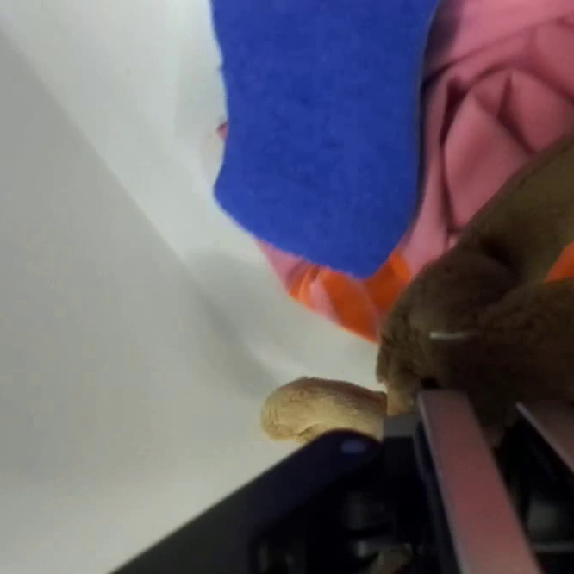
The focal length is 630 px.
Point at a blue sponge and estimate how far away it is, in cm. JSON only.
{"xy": [322, 57], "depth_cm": 18.2}
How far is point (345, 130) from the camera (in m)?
0.192
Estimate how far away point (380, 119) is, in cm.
18.6
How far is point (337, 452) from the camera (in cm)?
11.0
